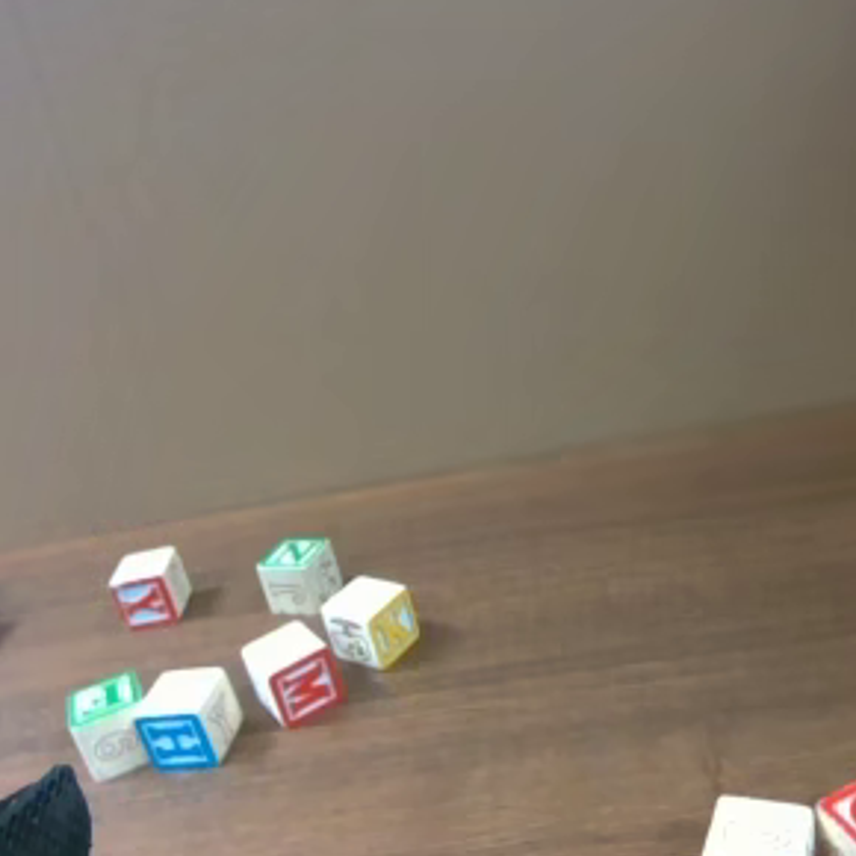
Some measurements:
[request] Along the horizontal axis of the image, is the plain pale block @ [760, 839] left or right of the green block @ [98, 701]?
[reply] right
[request] Suppose the fingers open to 15 mm. Is the red-lettered block @ [296, 674] too wide to slip between them? Answer yes or no.
[reply] yes
[request] If the green block @ [98, 701] stays put, which way does the red-lettered block @ [296, 674] go to reach it, right or left?
[reply] left
[request] Down or up in the picture: which way must the green block @ [98, 701] go to end up at the plain pale block @ [760, 839]?
[reply] down
[request] Ignoring horizontal offset, is the plain pale block @ [760, 839] down or up from the red-lettered block @ [296, 674] in the frame?
[reply] down
